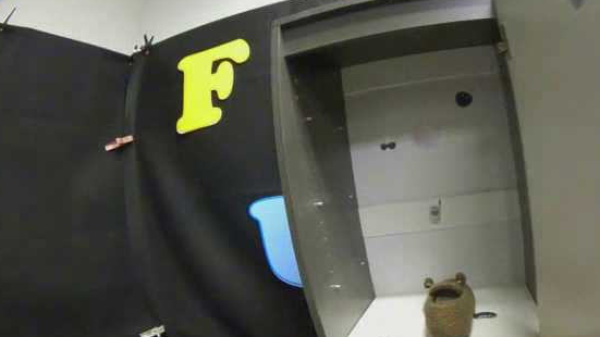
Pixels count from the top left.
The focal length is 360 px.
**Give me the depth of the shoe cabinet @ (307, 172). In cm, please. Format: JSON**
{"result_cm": 60.4}

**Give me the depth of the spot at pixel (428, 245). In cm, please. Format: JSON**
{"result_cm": 71.8}

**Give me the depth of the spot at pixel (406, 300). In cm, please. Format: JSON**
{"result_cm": 70.0}

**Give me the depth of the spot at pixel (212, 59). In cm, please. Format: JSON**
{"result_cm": 114.3}

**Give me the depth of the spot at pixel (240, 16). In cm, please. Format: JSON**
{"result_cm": 113.5}

